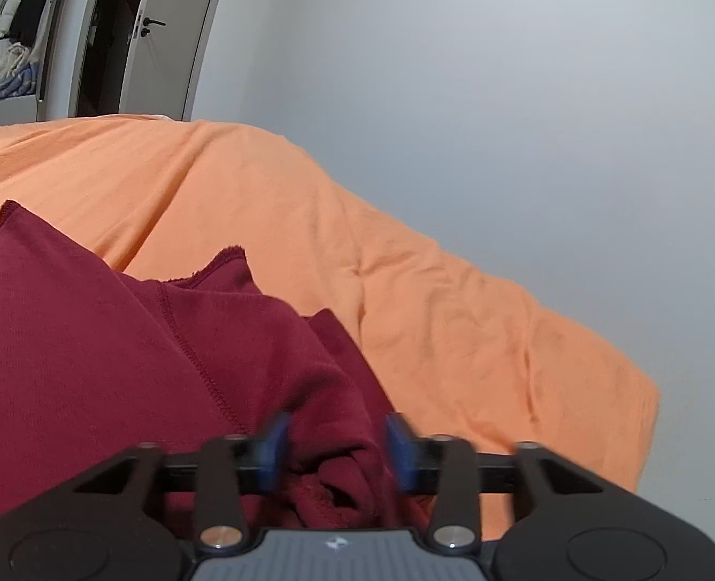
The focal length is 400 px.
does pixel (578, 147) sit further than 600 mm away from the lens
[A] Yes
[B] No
A
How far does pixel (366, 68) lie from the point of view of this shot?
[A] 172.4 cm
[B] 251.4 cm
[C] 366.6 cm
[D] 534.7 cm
A
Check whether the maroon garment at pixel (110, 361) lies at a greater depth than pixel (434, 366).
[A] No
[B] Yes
A
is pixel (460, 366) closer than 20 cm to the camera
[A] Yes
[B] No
B
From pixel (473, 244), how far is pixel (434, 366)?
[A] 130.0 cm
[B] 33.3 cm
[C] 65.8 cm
A
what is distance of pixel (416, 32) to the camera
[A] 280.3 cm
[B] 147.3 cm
B
